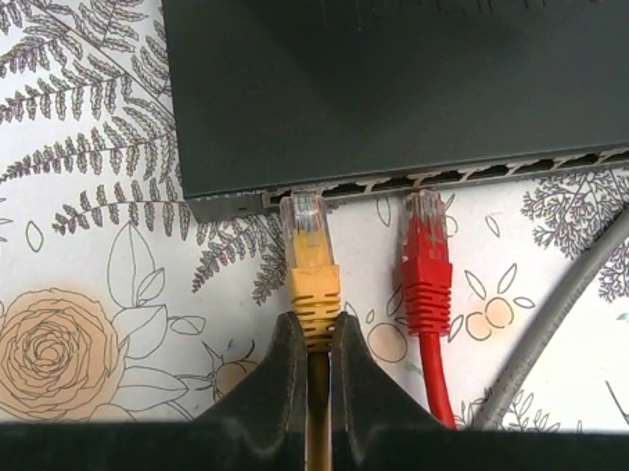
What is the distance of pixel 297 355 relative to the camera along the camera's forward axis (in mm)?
111

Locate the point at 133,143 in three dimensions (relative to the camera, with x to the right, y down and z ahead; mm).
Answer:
(-56, -28, 170)

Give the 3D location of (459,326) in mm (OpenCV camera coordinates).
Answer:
(45, 28, 166)

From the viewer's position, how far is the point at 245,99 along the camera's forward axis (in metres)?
0.15

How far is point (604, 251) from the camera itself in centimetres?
17.0

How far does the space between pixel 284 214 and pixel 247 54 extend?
0.148ft

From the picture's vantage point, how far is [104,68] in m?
0.17

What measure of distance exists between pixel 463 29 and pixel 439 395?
4.13 inches

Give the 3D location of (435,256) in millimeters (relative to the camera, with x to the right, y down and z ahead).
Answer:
(35, 6, 158)

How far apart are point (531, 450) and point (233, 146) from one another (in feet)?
0.41

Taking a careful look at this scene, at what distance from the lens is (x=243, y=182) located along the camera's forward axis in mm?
145

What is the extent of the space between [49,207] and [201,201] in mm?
53

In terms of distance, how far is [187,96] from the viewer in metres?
0.15

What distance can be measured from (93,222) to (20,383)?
5.0cm

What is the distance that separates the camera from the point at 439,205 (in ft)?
0.53

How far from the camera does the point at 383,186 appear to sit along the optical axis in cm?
16.3

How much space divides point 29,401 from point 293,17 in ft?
0.43

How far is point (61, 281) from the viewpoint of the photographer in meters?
0.16
